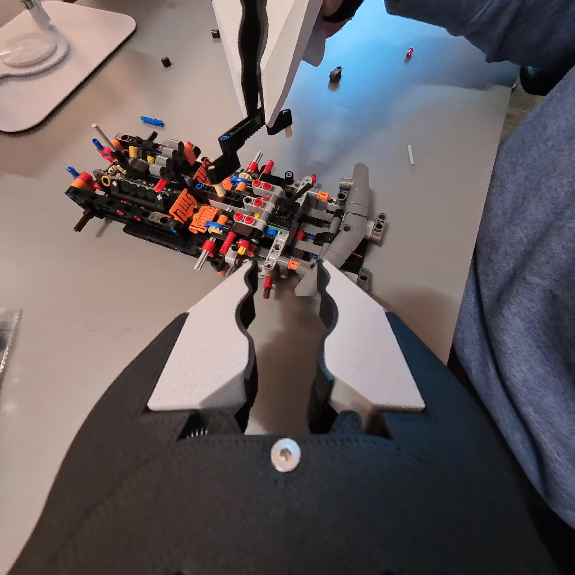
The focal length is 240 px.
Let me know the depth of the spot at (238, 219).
Around 16.9 cm.

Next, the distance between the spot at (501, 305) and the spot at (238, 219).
About 20.1 cm.

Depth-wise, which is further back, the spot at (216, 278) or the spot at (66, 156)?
The spot at (66, 156) is further.

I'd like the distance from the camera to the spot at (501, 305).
About 17.7 cm.

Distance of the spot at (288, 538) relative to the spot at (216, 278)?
They're about 17.1 cm apart.

